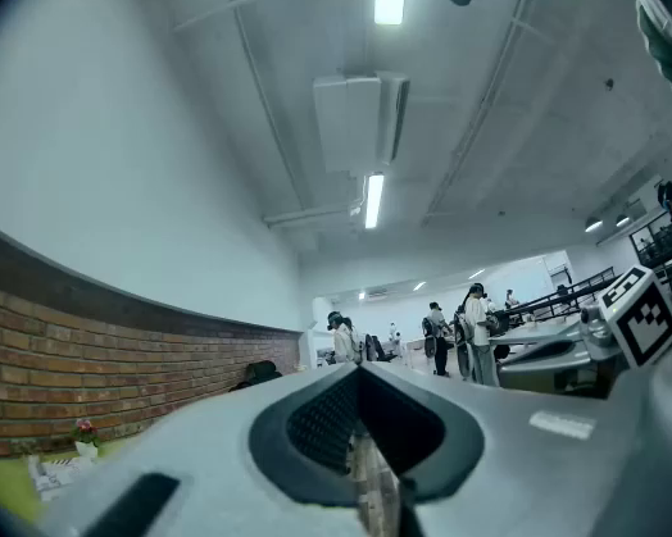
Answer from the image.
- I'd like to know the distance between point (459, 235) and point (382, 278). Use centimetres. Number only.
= 219
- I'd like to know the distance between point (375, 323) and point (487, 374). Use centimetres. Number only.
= 312
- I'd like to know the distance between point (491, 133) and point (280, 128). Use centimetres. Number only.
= 282
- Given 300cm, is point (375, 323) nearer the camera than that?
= No.
